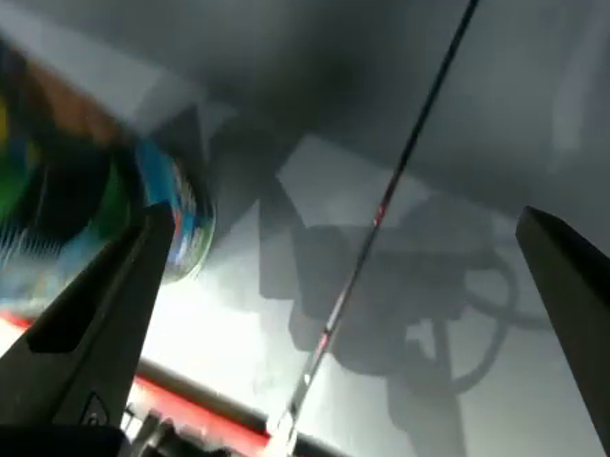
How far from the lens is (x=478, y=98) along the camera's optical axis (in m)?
0.218

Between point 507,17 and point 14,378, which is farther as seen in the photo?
point 507,17

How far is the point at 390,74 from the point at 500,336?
0.443ft

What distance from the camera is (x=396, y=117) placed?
0.721 ft

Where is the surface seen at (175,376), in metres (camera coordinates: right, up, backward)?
(-0.060, -0.069, -0.211)

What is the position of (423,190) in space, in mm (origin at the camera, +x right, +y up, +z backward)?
(57, 18, -214)

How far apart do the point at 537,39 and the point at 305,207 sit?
0.142m

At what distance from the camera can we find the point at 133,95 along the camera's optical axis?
234mm

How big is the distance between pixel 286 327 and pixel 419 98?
0.127m

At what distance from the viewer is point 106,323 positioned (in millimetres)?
84

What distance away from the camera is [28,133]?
0.096m

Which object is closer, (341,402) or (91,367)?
(91,367)

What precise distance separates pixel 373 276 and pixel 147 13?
0.592 feet

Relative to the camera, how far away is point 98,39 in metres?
0.242

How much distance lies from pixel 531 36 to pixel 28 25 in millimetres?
261

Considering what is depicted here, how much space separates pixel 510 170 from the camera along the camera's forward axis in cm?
21.2

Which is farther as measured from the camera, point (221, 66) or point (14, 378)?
point (221, 66)

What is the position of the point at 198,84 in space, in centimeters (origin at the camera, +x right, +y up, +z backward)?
(-5.3, 7.3, -23.1)

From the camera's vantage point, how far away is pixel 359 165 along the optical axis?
21.8 centimetres

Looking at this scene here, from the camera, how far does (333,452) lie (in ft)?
0.659
